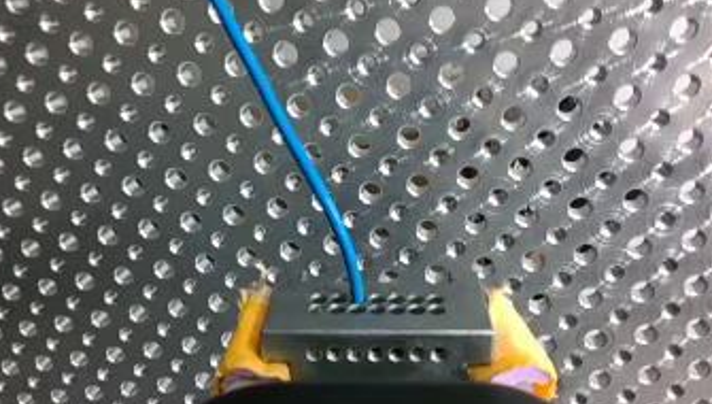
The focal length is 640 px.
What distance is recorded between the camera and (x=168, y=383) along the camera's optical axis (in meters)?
0.315

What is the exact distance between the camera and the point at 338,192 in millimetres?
262

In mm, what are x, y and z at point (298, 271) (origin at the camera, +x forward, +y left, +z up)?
(278, 25, -30)

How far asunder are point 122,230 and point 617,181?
0.208m

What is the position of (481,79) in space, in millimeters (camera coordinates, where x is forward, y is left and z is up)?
(238, -46, 45)

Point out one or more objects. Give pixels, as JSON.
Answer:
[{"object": "blue cable", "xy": [290, 135]}, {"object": "grey connector", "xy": [377, 339]}]

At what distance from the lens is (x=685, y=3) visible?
0.219m

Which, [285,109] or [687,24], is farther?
[285,109]

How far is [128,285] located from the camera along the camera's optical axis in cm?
29.4

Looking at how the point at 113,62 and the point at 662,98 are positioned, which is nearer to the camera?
the point at 662,98

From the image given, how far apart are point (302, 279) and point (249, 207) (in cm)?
3.9

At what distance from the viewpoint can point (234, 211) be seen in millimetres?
278

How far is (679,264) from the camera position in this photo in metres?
0.251

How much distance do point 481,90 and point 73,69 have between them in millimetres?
162

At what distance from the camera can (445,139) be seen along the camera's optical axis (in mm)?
247

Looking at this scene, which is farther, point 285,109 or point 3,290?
point 3,290

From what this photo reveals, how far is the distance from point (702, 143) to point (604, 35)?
5.5cm

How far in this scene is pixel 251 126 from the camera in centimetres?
25.8
